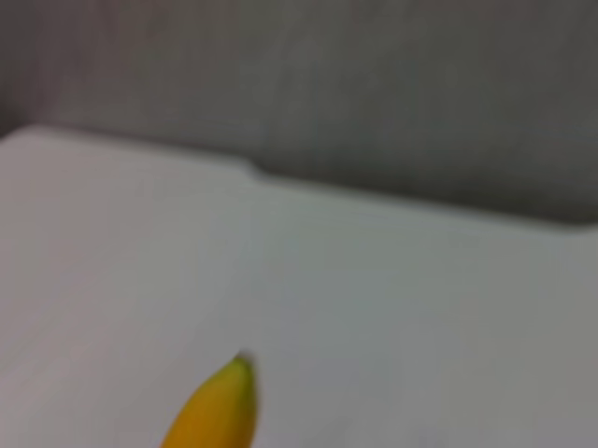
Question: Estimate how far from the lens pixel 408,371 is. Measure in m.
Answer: approximately 0.415 m

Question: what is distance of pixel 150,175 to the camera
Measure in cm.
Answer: approximately 71.8 cm

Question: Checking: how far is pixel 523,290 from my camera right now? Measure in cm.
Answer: approximately 47.3 cm

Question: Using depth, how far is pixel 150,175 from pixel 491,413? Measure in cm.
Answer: approximately 50.2 cm

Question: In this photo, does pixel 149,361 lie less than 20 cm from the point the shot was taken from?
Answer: no

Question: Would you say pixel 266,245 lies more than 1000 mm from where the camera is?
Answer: no

